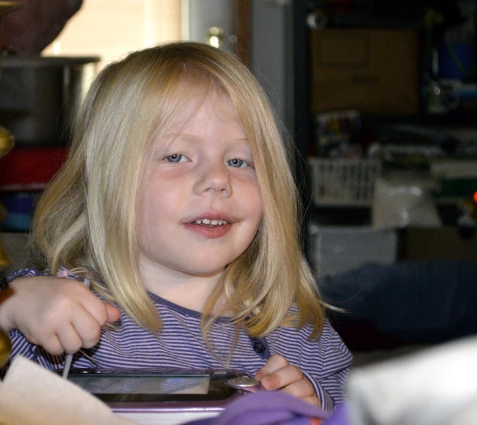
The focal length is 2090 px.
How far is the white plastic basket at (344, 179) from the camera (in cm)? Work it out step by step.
Opposite edges: (310, 173), (379, 173)
Real size ≈ 12.3 cm
Size in the image = 379 − 310 = 69 px
Depth = focal length × real size / size in the image = 2090 × 12.3 / 69 = 372.6 cm
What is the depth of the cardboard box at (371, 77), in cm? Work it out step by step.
Opposite edges: (311, 71), (418, 71)
Real size ≈ 19.0 cm
Size in the image = 418 − 311 = 107 px
Depth = focal length × real size / size in the image = 2090 × 19.0 / 107 = 371.1 cm
